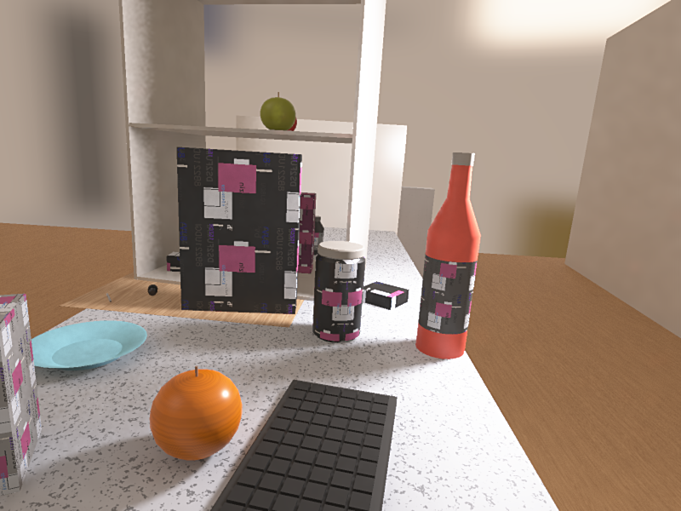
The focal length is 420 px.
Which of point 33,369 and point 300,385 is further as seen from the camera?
point 300,385

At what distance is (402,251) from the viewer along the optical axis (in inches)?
53.28

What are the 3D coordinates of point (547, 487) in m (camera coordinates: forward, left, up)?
(1.487, -0.736, -0.823)

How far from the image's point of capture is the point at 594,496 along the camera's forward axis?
4.780ft

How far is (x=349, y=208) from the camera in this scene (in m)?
0.79

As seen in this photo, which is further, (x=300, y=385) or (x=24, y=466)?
(x=300, y=385)

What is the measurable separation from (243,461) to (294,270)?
402 mm

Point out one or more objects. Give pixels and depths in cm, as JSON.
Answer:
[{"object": "box", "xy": [385, 295], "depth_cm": 81.9}, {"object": "jar", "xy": [338, 291], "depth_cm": 63.5}, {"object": "bottle", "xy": [449, 268], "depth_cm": 59.7}]

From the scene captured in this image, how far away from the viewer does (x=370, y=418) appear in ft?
1.46

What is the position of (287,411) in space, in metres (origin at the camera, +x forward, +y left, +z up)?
(0.448, 0.057, -0.167)

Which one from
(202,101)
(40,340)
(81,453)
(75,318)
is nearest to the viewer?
(81,453)

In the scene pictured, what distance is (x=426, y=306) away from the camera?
62.8cm

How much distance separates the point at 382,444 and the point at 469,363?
10.21 inches

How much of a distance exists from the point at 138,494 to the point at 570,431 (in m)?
1.96

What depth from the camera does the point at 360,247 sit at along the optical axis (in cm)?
65.2

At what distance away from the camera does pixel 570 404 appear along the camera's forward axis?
6.630 ft

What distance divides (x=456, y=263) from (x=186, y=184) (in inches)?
17.94

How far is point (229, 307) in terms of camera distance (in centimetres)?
75.7
